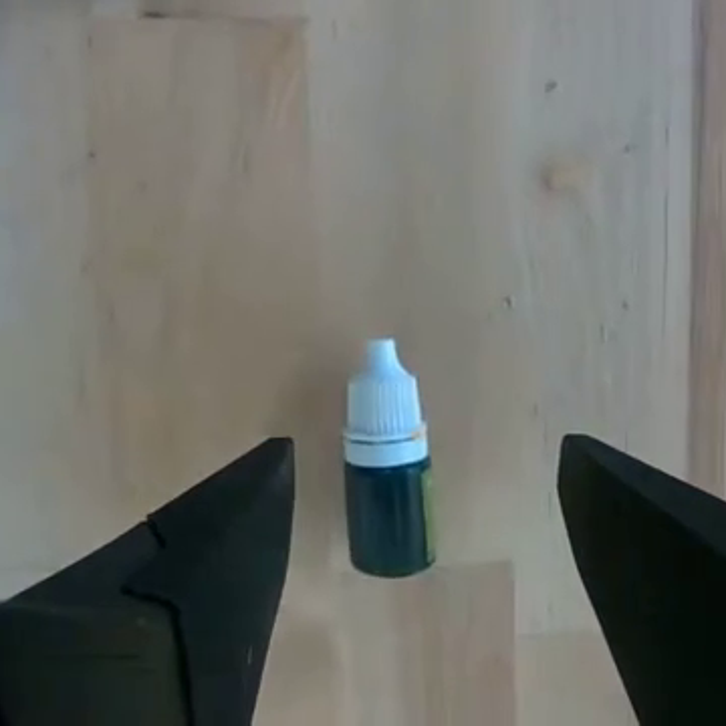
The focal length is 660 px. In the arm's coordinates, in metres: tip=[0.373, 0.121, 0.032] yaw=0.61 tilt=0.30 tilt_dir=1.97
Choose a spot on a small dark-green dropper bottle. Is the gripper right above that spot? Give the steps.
Small dark-green dropper bottle: pixel (392, 462)
Going straight down, the gripper lands at: (424, 442)
Error right in the picture ≈ -0.007 m
Error up in the picture ≈ -0.003 m
Picture right, in the arm's axes = (cos(yaw), sin(yaw)) = (cos(0.61), sin(0.61)) = (0.820, 0.573)
Picture up, in the arm's axes = (-sin(yaw), cos(yaw)) = (-0.573, 0.820)
Move = error right × picture right + error up × picture up = -0.007 × (0.820, 0.573) + (-0.003) × (-0.573, 0.820) = (-0.004, -0.006) m
Goal = tip + move = (0.373, 0.121) + (-0.004, -0.006) = (0.369, 0.115) m
Distance to move = √((-0.004)² + (-0.006)²) = 0.007 m
Lined up (within 0.02 m)? 0.007 < 0.02, so yes
